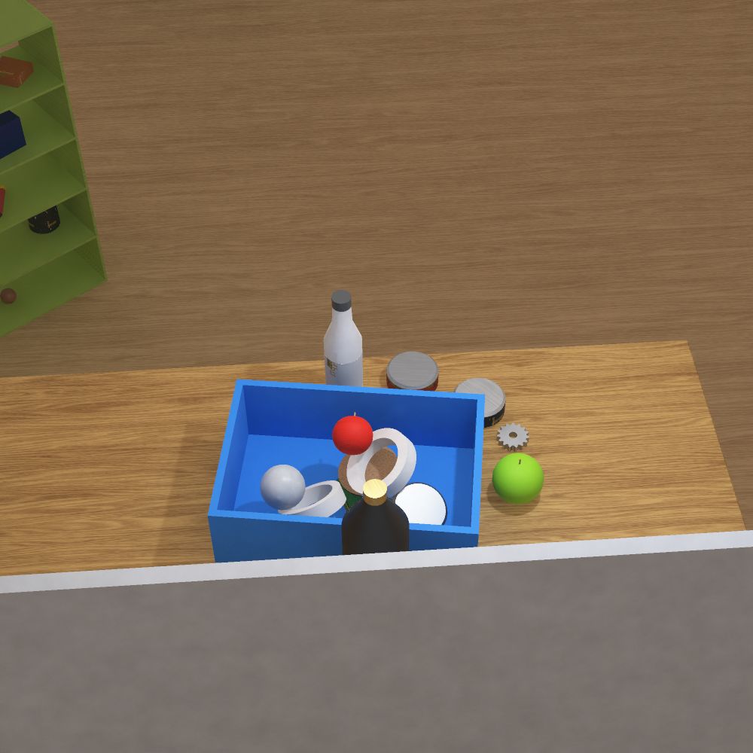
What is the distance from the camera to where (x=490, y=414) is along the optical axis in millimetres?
2140

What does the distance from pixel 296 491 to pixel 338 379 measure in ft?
0.776

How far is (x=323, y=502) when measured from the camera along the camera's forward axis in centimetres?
196.3

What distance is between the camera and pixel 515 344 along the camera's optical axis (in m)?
3.556

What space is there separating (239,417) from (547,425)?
49.2 cm

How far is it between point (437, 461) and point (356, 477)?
16.3 cm

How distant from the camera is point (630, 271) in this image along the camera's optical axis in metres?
3.742

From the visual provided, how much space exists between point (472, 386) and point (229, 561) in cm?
48.9

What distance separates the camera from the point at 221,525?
6.289 ft

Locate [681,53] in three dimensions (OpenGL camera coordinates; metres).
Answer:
(0.998, 1.060, -4.443)

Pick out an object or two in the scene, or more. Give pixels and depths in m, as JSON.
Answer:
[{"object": "gear", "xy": [513, 442], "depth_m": 2.129}, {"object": "ball", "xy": [282, 487], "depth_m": 1.960}]

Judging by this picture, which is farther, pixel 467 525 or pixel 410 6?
pixel 410 6

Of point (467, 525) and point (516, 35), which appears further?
point (516, 35)

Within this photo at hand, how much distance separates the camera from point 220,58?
443.9 centimetres

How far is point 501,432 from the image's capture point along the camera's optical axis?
84.35 inches

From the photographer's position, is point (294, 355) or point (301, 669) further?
point (294, 355)

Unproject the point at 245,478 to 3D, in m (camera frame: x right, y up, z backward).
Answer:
(-0.202, -0.158, -2.094)

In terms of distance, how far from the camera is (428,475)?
2.096 m
